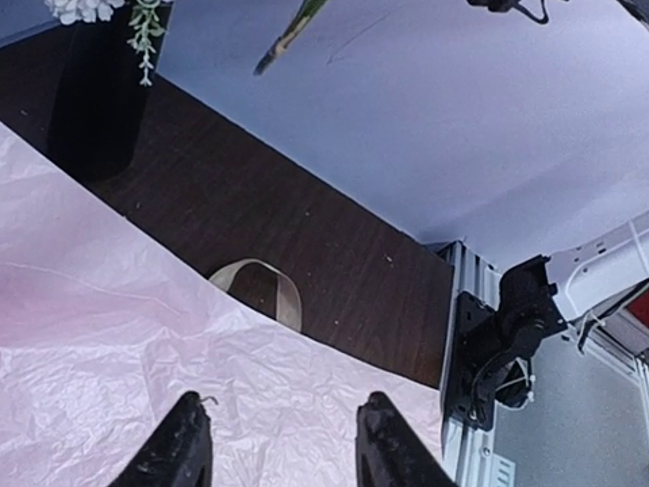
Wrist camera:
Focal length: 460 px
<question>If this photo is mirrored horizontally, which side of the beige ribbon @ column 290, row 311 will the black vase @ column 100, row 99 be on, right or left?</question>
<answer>right</answer>
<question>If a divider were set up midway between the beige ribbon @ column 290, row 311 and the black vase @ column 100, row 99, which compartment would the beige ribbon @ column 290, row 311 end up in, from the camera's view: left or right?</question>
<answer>right</answer>
